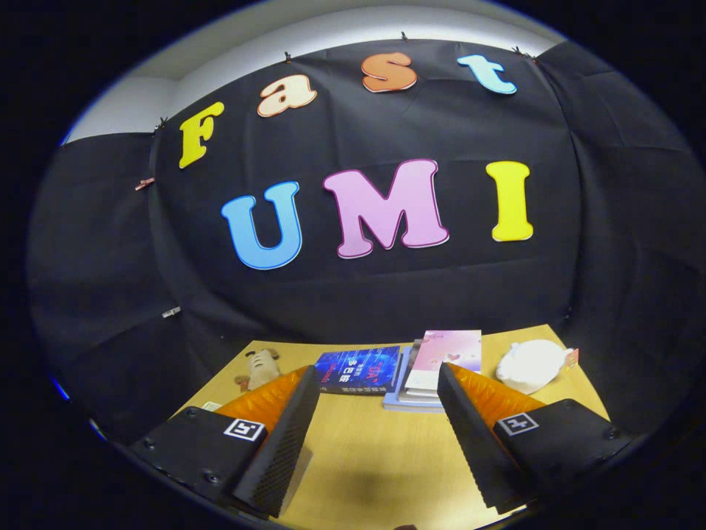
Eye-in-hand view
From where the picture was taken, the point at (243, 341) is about 100.9 cm away.
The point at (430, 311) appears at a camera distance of 76.4 cm.
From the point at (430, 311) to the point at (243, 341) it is 85.3 cm.
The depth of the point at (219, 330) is 101.6 cm.
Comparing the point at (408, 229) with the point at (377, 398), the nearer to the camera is the point at (377, 398).
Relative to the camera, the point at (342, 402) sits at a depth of 50.5 cm.
